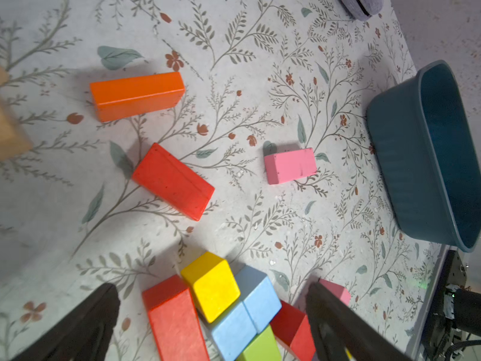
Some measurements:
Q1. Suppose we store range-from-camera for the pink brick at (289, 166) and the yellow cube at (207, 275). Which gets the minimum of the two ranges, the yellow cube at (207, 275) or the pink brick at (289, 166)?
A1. the yellow cube

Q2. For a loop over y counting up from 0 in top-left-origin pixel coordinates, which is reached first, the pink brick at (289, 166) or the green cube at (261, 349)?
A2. the pink brick

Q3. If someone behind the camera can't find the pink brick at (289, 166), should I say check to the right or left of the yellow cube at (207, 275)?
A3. right

